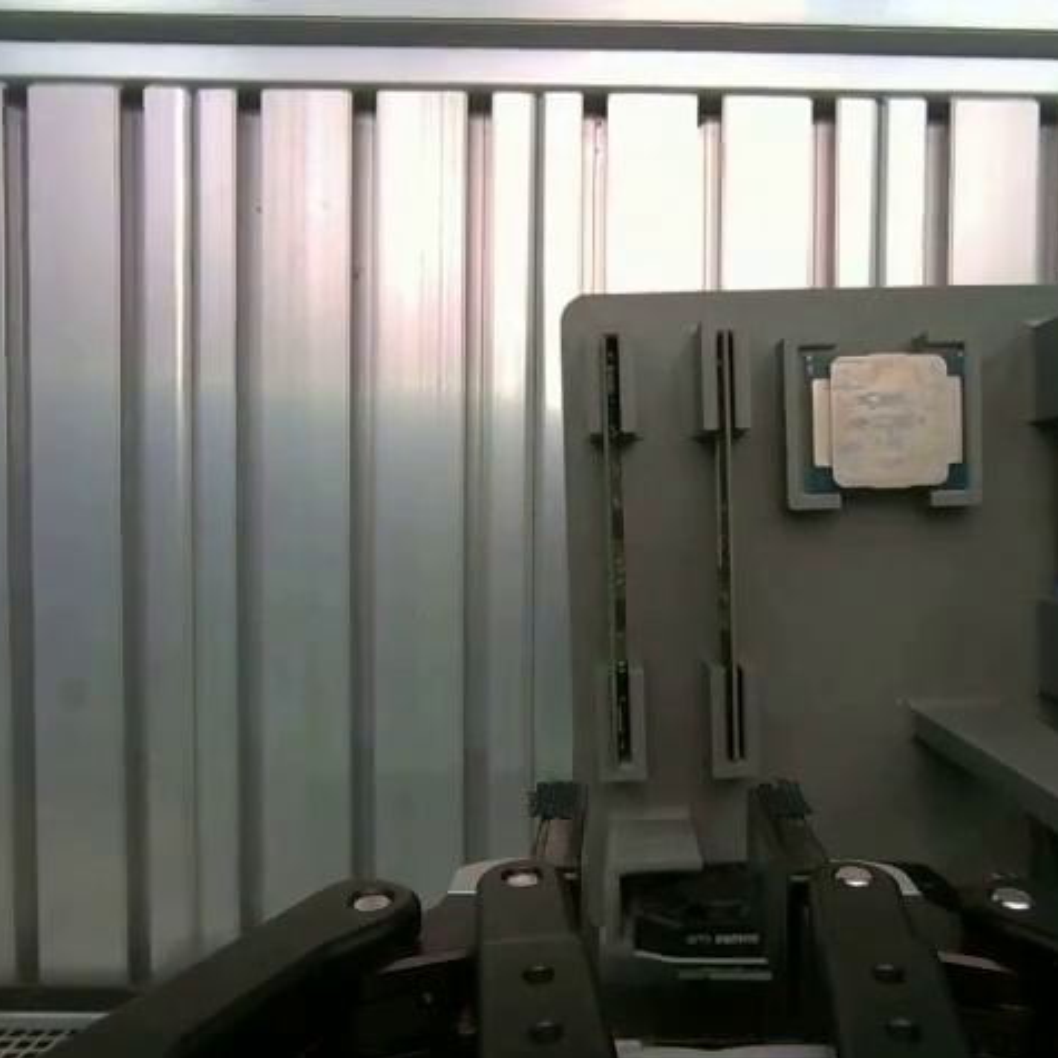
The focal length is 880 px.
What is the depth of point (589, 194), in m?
0.305
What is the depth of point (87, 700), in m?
0.305
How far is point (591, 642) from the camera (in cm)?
29.7
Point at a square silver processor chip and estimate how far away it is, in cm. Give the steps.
Pixel: (889, 413)
Opposite edges: (816, 419), (961, 419)
Size in the image = 961 - 816 = 145 px
Physical size: about 4.8 cm
Distance from the camera = focal length * physical size / size in the image = 880 * 4.8 / 145 = 29.1 cm
